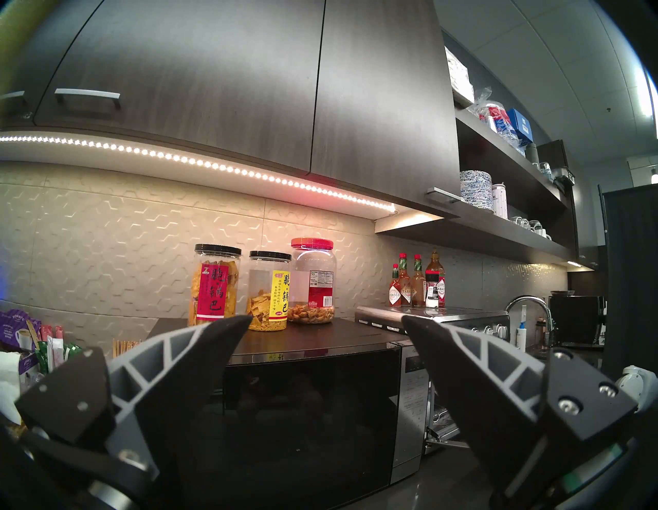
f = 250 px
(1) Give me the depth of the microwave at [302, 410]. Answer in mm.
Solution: ~347 millimetres
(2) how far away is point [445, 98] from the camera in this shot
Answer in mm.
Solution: ~676 millimetres
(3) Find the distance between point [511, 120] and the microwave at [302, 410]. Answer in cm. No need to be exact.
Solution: ~153 centimetres
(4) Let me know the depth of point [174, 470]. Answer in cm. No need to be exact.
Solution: ~25 centimetres
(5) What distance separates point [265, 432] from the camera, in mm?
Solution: ~317 millimetres
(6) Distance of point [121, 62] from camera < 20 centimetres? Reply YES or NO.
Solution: NO
